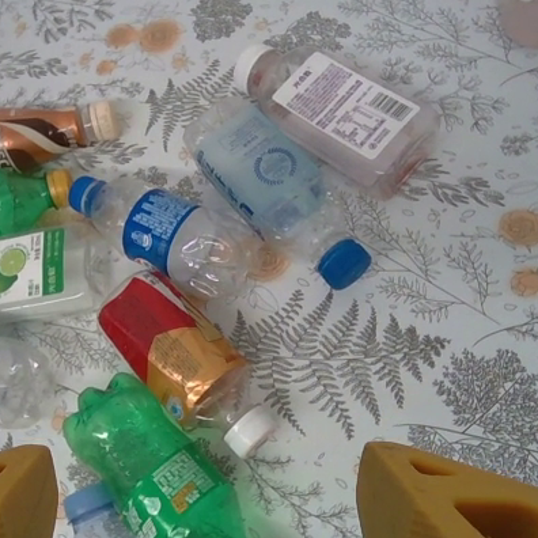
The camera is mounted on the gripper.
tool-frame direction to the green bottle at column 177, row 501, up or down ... Down.
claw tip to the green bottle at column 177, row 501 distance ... 0.22 m.
